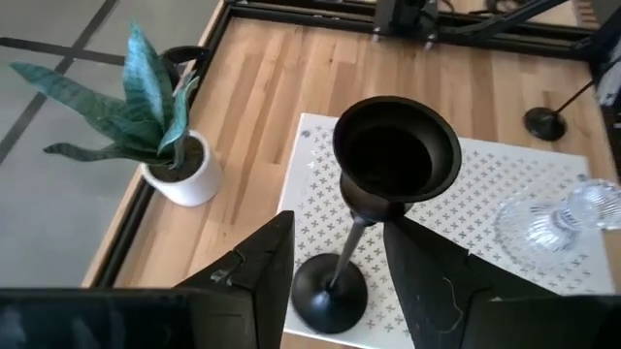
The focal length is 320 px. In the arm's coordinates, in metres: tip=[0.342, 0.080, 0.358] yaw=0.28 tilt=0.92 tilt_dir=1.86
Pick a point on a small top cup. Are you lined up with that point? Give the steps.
Small top cup: pixel (397, 154)
Where the gripper would land if lowered vertically: (341, 231)
Error right in the picture ~ 0.018 m
Error up in the picture ~ 0.018 m
Picture right, in the arm's axes = (cos(yaw), sin(yaw)) = (cos(0.28), sin(0.28)) = (0.961, 0.276)
Picture up, in the arm's axes = (-sin(yaw), cos(yaw)) = (-0.276, 0.961)
Move = error right * picture right + error up * picture up = 0.018 * (0.961, 0.276) + 0.018 * (-0.276, 0.961) = (0.012, 0.022) m
New position = tip + move = (0.342, 0.080) + (0.012, 0.022) = (0.354, 0.102) m
Distance to move = sqrt(0.012**2 + 0.022**2) = 0.025 m
Lined up (within 0.02 m)? 0.025 >= 0.02, so no
